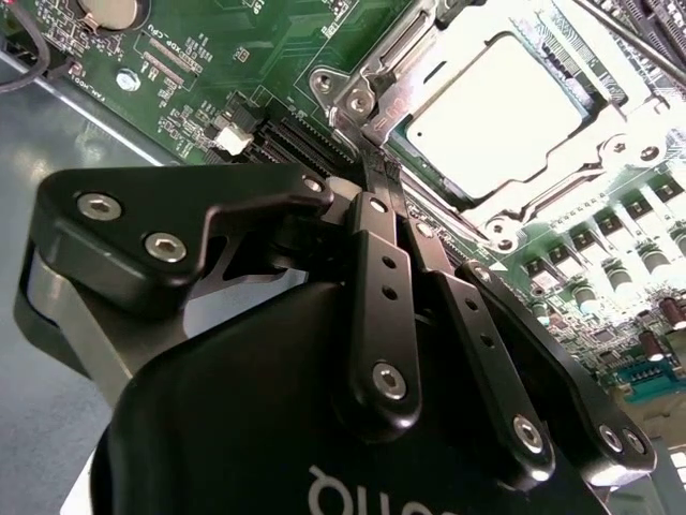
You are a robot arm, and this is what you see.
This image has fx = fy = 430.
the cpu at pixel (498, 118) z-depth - 5 inches.
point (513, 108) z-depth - 5 inches.
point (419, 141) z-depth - 6 inches.
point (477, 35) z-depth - 5 inches.
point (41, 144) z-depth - 5 inches.
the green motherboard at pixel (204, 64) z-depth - 6 inches.
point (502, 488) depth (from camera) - 3 inches.
